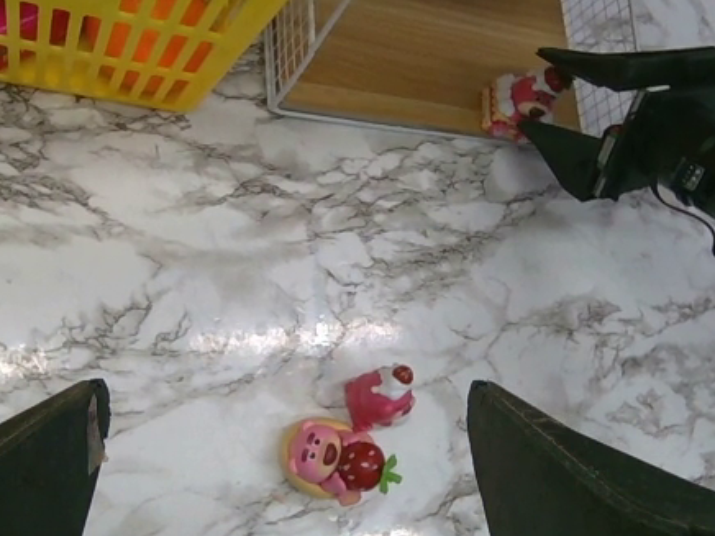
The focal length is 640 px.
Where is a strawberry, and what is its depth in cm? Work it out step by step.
Location: (364, 471)
Opposite edges: (338, 465), (392, 468)
Span in the image = √((392 - 338)² + (468 - 465)²) = 54 px
True span ≈ 3.4 cm
Depth = focal length · true span / span in the image = 640 · 3.4 / 54 = 40.3 cm
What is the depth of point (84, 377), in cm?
39.3
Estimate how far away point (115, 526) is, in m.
0.384
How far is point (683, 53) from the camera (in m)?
0.435
